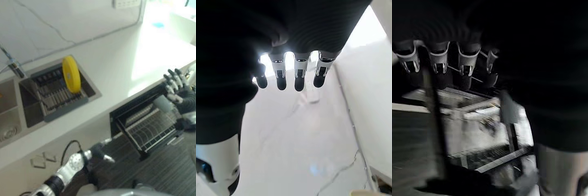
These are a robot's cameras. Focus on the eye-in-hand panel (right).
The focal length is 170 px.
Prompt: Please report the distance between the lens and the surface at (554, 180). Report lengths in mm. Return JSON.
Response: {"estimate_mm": 112}

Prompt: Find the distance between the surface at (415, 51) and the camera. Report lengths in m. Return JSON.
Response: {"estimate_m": 0.13}

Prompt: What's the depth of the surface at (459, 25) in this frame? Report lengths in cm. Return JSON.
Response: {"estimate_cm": 6}

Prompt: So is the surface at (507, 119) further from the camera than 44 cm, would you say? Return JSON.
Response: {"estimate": true}

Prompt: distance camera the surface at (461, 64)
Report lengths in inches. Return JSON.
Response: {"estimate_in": 6}

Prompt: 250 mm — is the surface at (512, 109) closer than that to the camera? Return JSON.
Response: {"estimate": false}

